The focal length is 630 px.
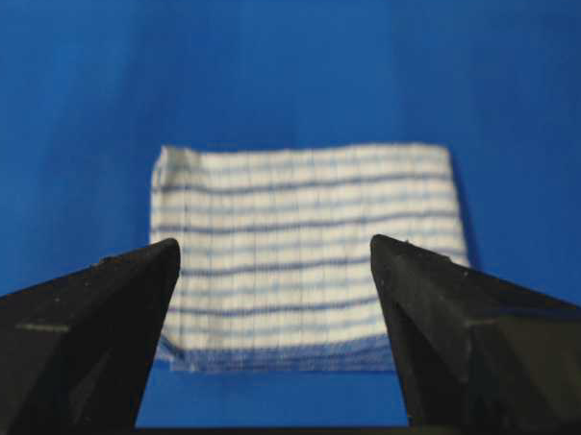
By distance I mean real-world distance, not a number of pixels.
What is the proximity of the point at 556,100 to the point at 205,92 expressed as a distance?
23.9cm

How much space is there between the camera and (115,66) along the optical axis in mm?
453

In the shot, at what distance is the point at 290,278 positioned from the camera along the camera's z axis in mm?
353

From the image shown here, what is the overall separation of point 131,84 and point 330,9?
160 millimetres

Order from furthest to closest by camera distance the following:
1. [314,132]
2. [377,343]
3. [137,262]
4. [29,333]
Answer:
[314,132] → [377,343] → [137,262] → [29,333]

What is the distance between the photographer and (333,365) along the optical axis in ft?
1.089

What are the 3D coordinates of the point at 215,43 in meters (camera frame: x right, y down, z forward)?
(-0.055, -0.128, 0.462)

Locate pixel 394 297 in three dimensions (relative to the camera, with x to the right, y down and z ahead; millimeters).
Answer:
(23, 18, 137)

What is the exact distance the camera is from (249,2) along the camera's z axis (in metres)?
0.484

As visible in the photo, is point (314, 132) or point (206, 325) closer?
point (206, 325)

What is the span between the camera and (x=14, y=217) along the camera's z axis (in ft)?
1.276

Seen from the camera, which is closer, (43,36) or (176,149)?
(176,149)

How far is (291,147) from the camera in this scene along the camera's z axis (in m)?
0.409

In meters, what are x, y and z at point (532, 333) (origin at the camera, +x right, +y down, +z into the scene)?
(0.033, 0.016, 0.085)

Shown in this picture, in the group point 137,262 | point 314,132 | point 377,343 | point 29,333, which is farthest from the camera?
point 314,132

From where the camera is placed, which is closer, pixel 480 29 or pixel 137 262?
pixel 137 262

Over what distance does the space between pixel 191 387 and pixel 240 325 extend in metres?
0.042

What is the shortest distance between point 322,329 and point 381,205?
0.283 feet

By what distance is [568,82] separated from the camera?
43.2 cm

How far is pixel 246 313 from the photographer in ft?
1.128

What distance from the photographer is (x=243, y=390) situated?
1.082 ft

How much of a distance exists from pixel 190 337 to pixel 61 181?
0.150m

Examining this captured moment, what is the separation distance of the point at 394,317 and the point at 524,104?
12.87 inches
